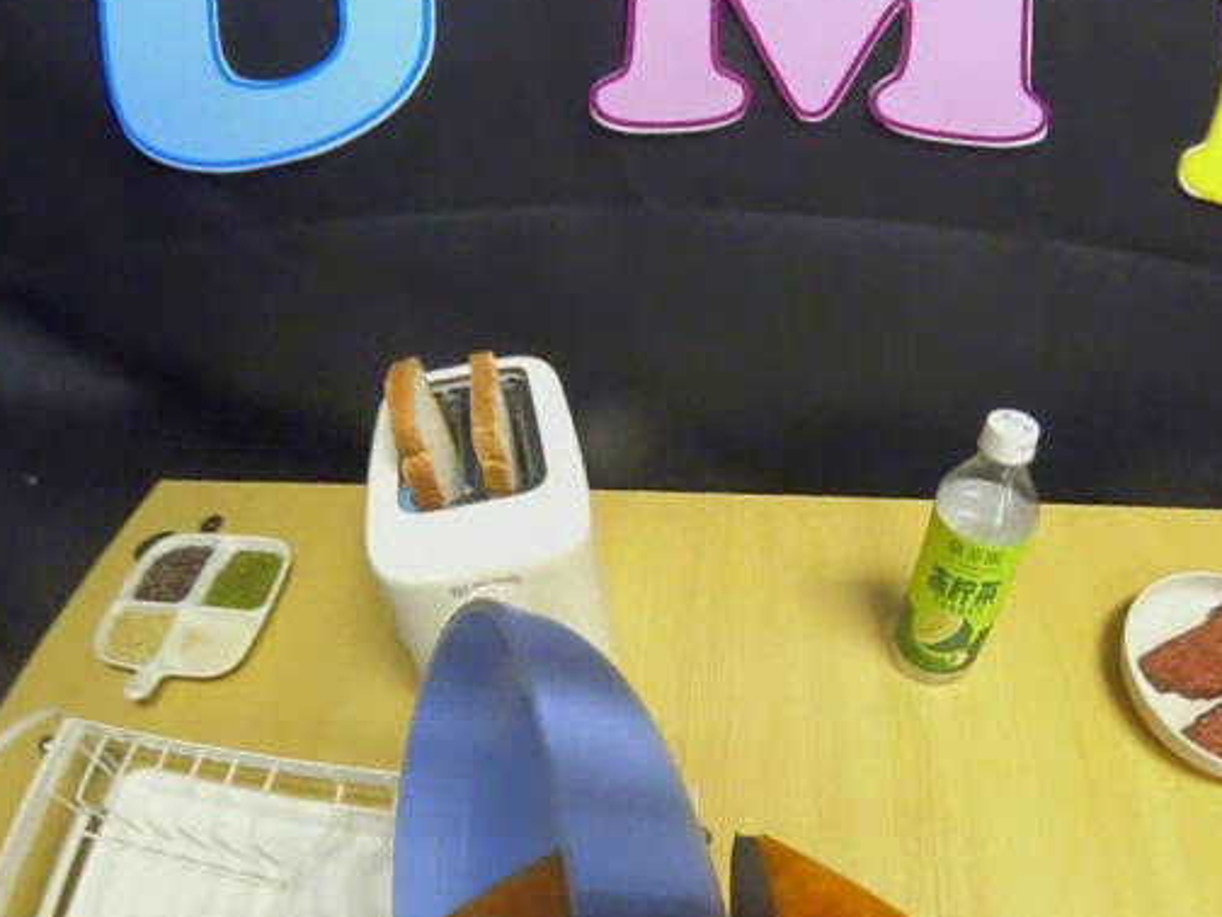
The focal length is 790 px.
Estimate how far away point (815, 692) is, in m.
0.492
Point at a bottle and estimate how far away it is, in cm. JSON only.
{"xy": [971, 556], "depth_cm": 41.6}
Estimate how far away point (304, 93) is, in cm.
44.2
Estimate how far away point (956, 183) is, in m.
0.534
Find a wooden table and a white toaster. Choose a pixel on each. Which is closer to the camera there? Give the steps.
Wooden table: pixel (861, 799), depth: about 43.1 cm
White toaster: pixel (478, 520), depth: about 38.8 cm
Comparison: 38.8 < 43.1
Closer to the camera: white toaster
